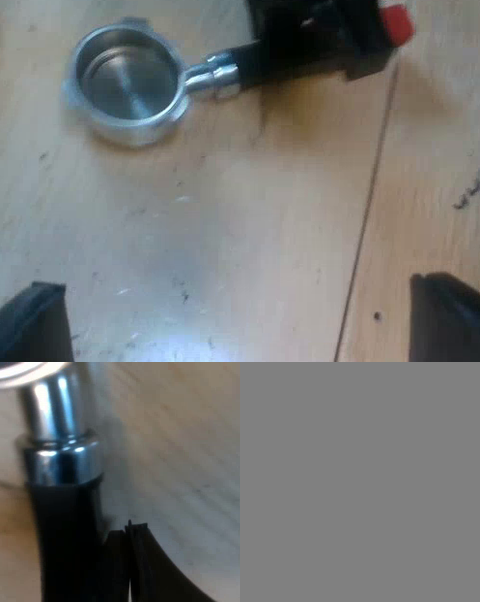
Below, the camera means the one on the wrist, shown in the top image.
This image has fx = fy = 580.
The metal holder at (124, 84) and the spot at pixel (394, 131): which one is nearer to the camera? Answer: The metal holder at (124, 84).
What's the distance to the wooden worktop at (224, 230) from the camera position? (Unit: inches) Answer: Approx. 12.3 in.
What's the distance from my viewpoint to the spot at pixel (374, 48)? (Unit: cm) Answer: Approx. 25.3 cm.
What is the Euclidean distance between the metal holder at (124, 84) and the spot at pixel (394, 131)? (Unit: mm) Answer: Approx. 162 mm.
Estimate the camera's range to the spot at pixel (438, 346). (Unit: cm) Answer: Approx. 10.8 cm.
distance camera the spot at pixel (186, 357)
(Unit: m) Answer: Approx. 0.282 m.
